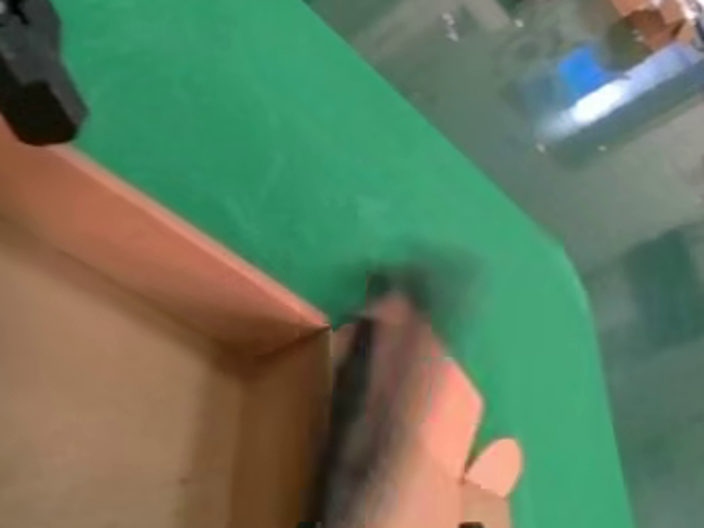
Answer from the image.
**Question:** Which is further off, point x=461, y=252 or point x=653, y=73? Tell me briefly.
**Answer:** That would be point x=653, y=73.

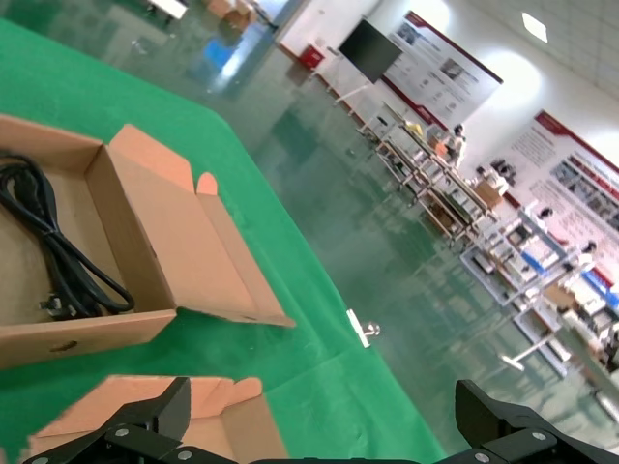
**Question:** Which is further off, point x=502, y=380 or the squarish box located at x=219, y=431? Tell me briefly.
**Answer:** That would be point x=502, y=380.

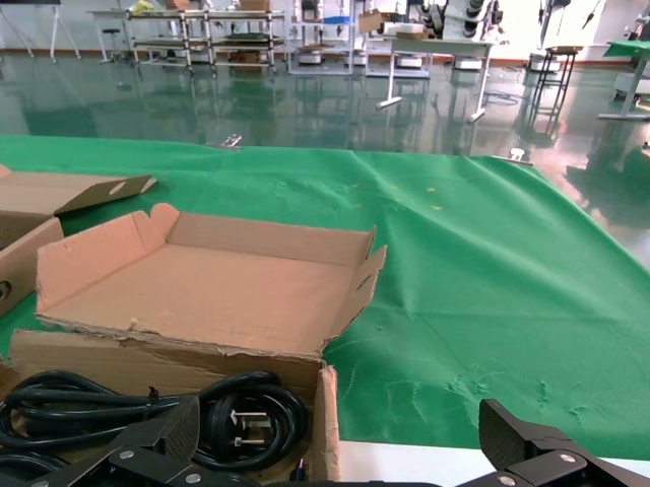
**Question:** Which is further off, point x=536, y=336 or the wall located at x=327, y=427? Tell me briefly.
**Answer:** That would be point x=536, y=336.

